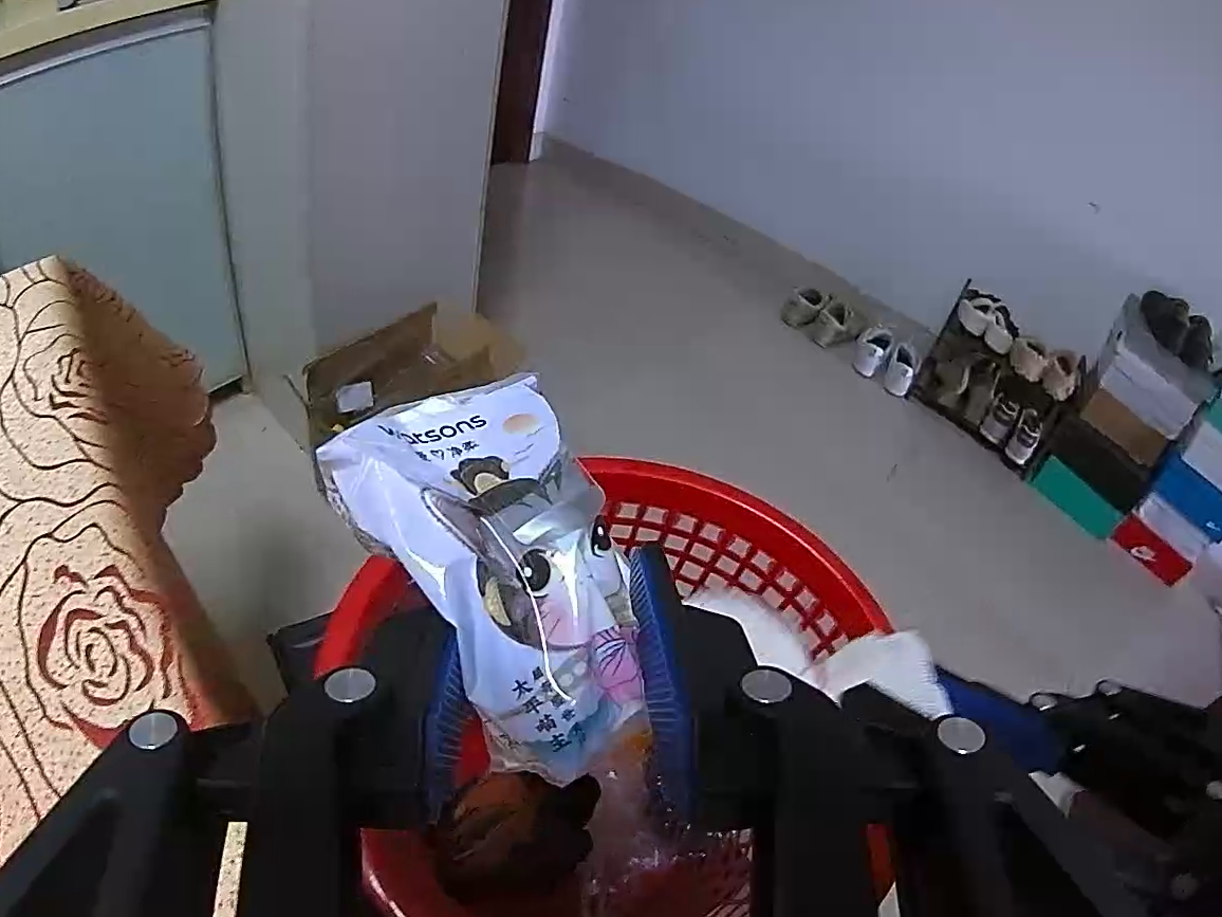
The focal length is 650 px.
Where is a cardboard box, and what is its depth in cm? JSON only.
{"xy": [397, 360], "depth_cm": 99.8}
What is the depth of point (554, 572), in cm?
10.1
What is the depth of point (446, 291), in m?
1.045
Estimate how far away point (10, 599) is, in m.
0.158
